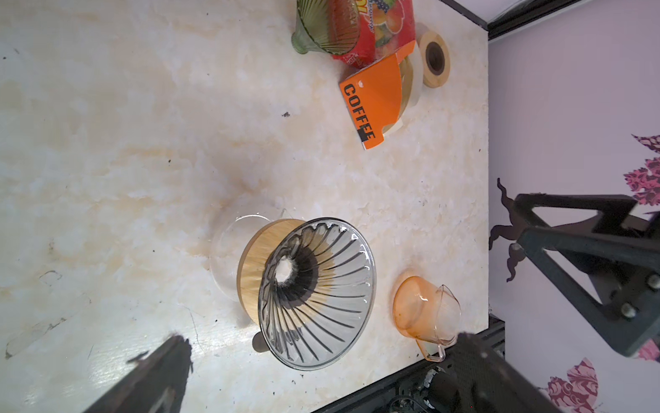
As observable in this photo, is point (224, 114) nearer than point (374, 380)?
Yes

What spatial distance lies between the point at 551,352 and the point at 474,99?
1.934 ft

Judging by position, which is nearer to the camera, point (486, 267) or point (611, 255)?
point (611, 255)

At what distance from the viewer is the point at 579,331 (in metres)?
0.654

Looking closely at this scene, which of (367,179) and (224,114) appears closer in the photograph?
(224,114)

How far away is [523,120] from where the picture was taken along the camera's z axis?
28.49 inches

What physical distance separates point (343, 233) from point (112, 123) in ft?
0.860

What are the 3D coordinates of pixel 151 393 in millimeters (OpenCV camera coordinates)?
(-48, 47, 75)

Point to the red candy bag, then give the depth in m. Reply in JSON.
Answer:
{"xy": [374, 11], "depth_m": 0.418}

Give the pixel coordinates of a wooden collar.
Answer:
(261, 254)

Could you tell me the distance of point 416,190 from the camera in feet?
1.849

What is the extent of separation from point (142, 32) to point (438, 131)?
1.755 feet

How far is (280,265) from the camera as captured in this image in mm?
276

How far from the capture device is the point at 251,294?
0.809ft

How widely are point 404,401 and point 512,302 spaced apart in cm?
42.2

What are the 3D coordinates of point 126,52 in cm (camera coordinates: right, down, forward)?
(-21.8, -15.4, 28.5)

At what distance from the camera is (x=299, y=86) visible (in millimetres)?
406

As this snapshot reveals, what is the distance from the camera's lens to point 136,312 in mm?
300

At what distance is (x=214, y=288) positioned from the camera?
1.134 feet
